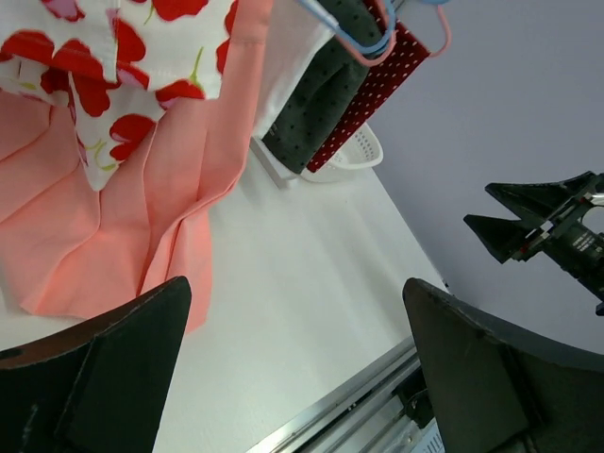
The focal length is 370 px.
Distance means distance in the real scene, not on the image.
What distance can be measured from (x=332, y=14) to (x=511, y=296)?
2.495 feet

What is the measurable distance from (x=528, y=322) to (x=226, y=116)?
0.825 meters

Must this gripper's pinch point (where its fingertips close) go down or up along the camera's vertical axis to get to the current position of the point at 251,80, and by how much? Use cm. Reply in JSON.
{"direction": "up", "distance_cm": 14.6}

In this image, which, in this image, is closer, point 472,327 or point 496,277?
point 472,327

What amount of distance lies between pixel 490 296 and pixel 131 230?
80.9cm

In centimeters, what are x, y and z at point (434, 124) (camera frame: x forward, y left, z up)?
(88.8, -31.8, 25.7)

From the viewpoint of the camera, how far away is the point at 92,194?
39.6cm

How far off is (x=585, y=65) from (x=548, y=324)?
1.738ft

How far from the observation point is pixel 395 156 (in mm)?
970

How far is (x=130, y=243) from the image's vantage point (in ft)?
1.298

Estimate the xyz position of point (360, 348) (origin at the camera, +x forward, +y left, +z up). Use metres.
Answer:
(0.577, -0.090, -0.187)

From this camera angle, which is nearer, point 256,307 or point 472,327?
point 472,327

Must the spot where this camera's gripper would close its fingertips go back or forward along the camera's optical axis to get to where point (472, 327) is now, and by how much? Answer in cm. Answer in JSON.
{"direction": "back", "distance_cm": 5.9}

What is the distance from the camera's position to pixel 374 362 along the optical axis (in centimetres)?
57.7

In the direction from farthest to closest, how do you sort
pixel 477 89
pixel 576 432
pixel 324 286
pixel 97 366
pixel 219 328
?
pixel 477 89 > pixel 324 286 > pixel 219 328 > pixel 97 366 > pixel 576 432

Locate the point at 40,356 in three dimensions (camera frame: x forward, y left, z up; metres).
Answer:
(0.064, 0.046, -0.022)

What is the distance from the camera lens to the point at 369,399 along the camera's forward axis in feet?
1.749

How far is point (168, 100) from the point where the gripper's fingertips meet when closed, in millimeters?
213

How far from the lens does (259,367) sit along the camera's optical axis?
459 millimetres

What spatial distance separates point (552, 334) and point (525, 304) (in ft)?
0.265

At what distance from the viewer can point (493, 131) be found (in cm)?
80.6

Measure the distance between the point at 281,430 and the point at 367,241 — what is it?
0.396 meters

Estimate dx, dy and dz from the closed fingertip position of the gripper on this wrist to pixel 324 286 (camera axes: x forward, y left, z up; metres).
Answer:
(0.447, -0.035, -0.072)

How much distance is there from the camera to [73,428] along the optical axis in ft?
0.242

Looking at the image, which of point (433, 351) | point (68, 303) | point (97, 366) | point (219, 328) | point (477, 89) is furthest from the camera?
point (477, 89)

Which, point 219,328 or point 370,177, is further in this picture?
point 370,177

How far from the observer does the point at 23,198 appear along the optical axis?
37.9 centimetres
